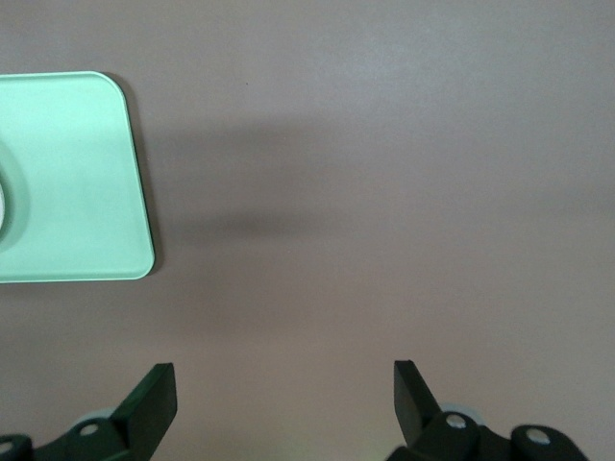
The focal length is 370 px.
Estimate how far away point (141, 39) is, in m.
0.418
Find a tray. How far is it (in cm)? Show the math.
Location: (75, 215)
Opposite edges: (72, 72), (77, 279)
Apparent size = √((77 - 72)² + (279 - 72)²) = 207 px
True size ≈ 27.4 cm
Depth = focal length · true size / apparent size = 370 · 27.4 / 207 = 49.0 cm
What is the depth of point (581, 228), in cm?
47.4
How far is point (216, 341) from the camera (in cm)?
55.2
